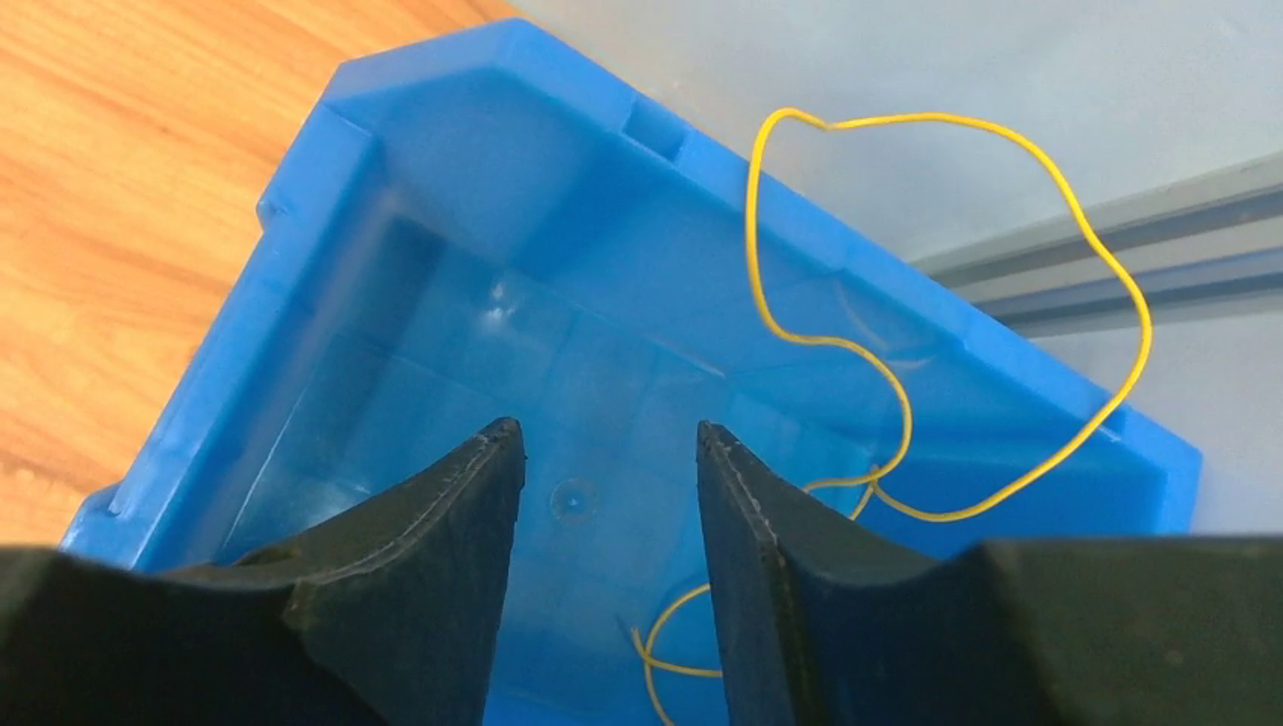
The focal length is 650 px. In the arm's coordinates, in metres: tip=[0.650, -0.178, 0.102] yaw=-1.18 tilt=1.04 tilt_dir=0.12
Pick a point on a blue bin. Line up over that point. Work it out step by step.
Blue bin: at (492, 276)
Spot straight below the gripper: (529, 435)
Gap right in the image ≈ -0.013 m
Gap up in the image ≈ 0.053 m
Image right, in the arm's axes = (cos(yaw), sin(yaw)) = (cos(-1.18), sin(-1.18)) = (0.381, -0.925)
Image up, in the arm's axes = (-sin(yaw), cos(yaw)) = (0.925, 0.381)
Move = gap right × image right + gap up × image up = -0.013 × (0.381, -0.925) + 0.053 × (0.925, 0.381) = (0.044, 0.032) m
Goal = tip + move = (0.650, -0.178) + (0.044, 0.032) = (0.694, -0.146) m
Distance to move = √(0.044² + 0.032²) = 0.054 m
Lined up already (within 0.02 m)? 0.054 ≥ 0.02, so no
